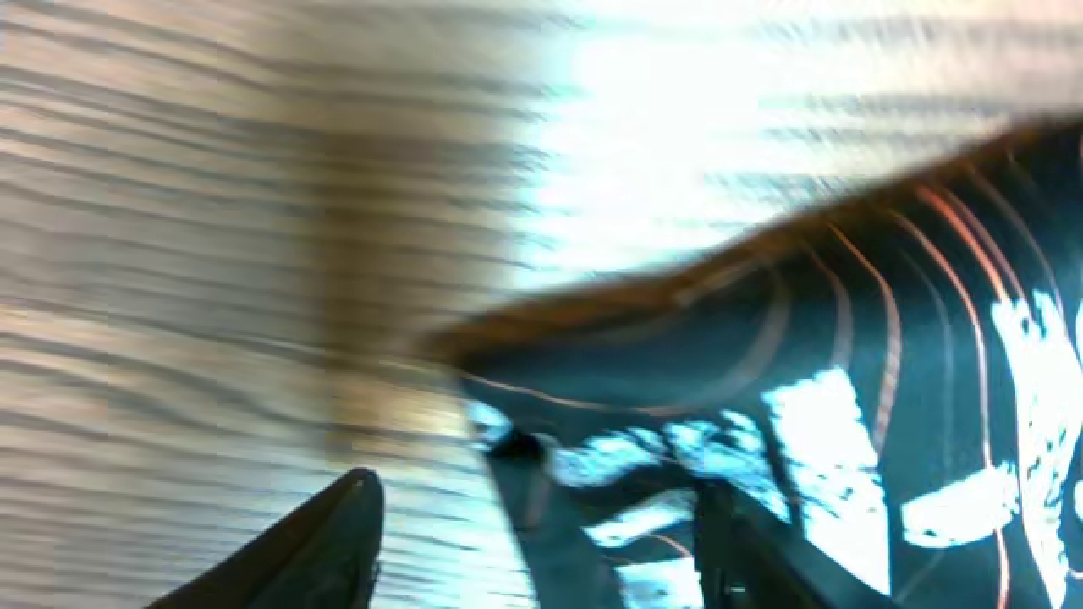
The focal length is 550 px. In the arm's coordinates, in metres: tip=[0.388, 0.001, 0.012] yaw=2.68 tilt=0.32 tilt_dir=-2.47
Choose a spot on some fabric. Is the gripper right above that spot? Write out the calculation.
Fabric: at (867, 356)
Spot straight below the gripper: (526, 455)
Gap right in the image ≈ 0.071 m
Gap up in the image ≈ 0.021 m
Image right, in the arm's axes = (cos(yaw), sin(yaw)) = (cos(2.68), sin(2.68)) = (-0.895, 0.445)
Image up, in the arm's axes = (-sin(yaw), cos(yaw)) = (-0.445, -0.895)
Move = gap right · image right + gap up · image up = 0.071 · (-0.895, 0.445) + 0.021 · (-0.445, -0.895) = (-0.073, 0.013) m
New position = tip + move = (0.388, 0.001) + (-0.073, 0.013) = (0.315, 0.014) m
Length of the move = √((-0.073)² + 0.013²) = 0.074 m
Lined up (within 0.02 m)? 0.074 ≥ 0.02, so no
